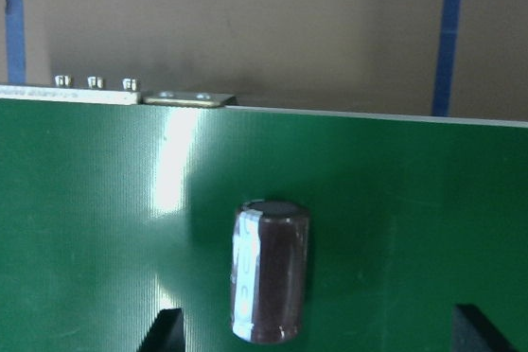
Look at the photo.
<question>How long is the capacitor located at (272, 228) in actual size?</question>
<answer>6.1 centimeters</answer>
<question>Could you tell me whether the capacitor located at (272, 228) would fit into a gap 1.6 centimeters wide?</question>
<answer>no</answer>
